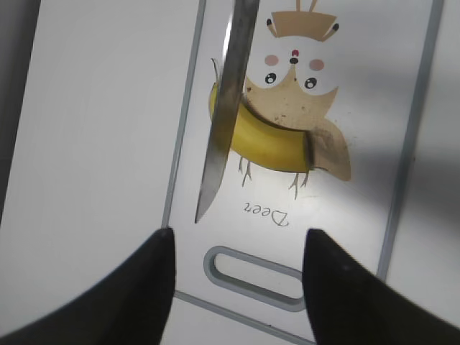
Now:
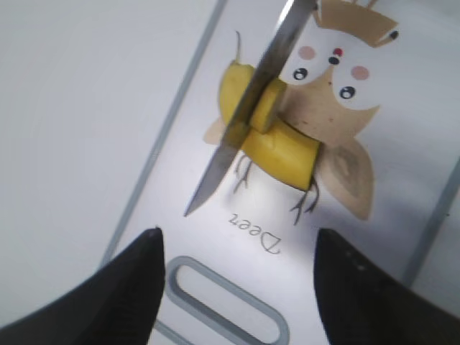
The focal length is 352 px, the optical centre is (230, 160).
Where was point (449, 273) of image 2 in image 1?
[428, 207]
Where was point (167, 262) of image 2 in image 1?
[205, 254]
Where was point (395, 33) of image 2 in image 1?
[336, 25]
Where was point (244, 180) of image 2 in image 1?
[248, 174]
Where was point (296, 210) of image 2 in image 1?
[293, 187]
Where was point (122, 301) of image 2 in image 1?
on the gripper
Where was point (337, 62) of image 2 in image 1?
[296, 61]
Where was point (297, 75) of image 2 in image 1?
[268, 80]
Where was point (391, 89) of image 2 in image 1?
[344, 71]
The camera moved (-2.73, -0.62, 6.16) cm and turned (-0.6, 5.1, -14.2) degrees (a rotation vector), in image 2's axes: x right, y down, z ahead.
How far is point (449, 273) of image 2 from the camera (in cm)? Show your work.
Match in image 1: (428, 207)
Lens distortion: small
With the camera's turn undone = (428, 207) rotated by (0.6, -5.1, 14.2) degrees = (373, 243)
Parallax in x = 373 − 449 = -76 px
Pixels from centre = 373 − 230 = 143 px
Depth = (focal length × move right − pixels from centre × move ahead) / parallax = (352 × (-2.73) − 143 × 6.16) / (-76) = (-960.96 − 880.88) / (-76) = -1841.84 / (-76) = 24.2 cm
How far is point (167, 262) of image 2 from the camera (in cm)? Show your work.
Match in image 1: (205, 254)
Lens distortion: small
With the camera's turn undone = (205, 254) rotated by (0.6, -5.1, 14.2) degrees = (151, 238)
Parallax in y = 238 − 262 = -24 px
Pixels from centre = 238 − 160 = 78 px
Depth = (focal length × move down − pixels from centre × move ahead) / parallax = (352 × (-0.62) − 78 × 6.16) / (-24) = (-218.24 − 480.48) / (-24) = -698.72 / (-24) = 29.1 cm
